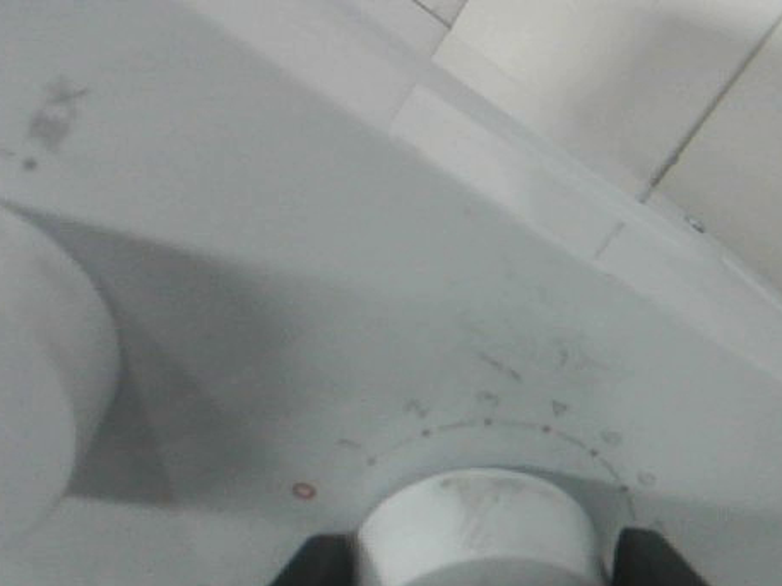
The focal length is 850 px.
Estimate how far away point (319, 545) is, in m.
0.112
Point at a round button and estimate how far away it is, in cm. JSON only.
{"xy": [19, 338], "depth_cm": 8.3}
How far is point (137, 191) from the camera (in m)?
0.094
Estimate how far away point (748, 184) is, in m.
0.310
